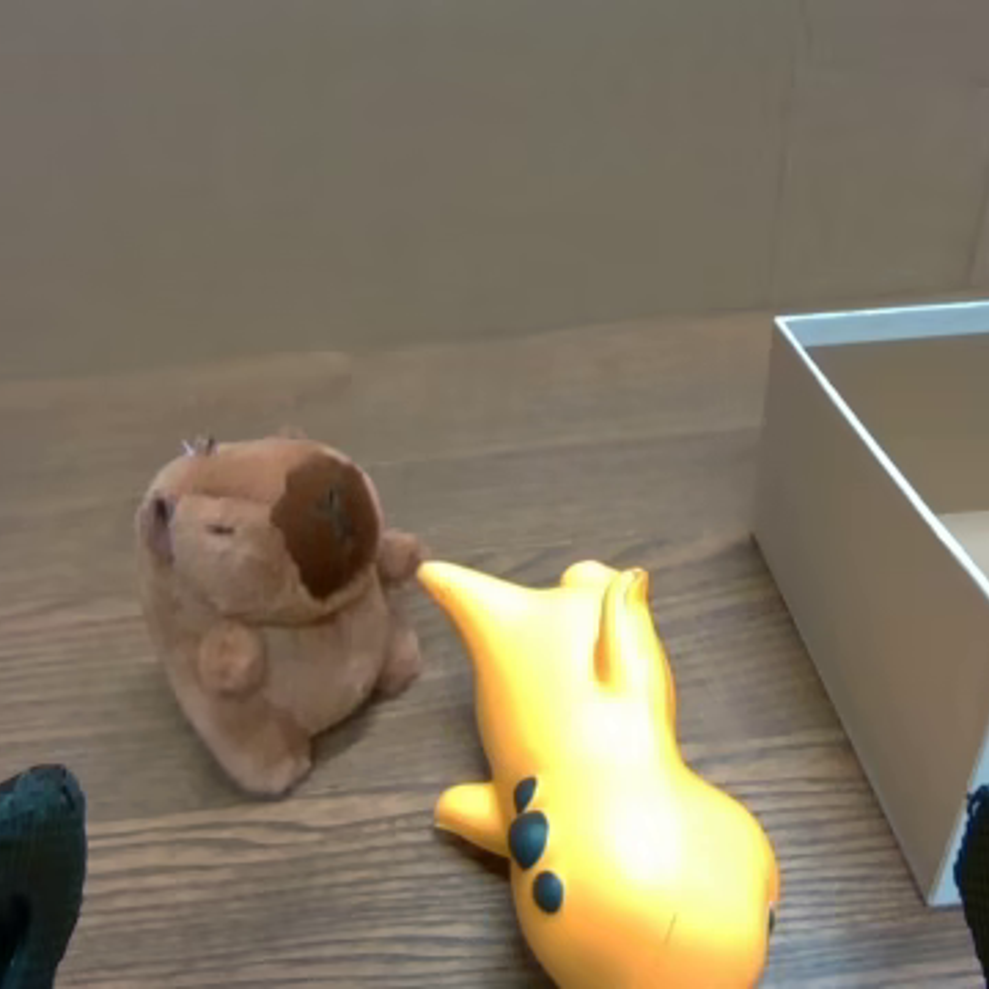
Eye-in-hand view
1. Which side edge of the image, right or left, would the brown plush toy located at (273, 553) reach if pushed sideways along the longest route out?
right
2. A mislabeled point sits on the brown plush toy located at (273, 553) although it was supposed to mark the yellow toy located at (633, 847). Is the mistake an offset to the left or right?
left
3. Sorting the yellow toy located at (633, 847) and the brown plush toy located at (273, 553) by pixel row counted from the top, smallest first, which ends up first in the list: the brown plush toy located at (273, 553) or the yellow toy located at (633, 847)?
the brown plush toy
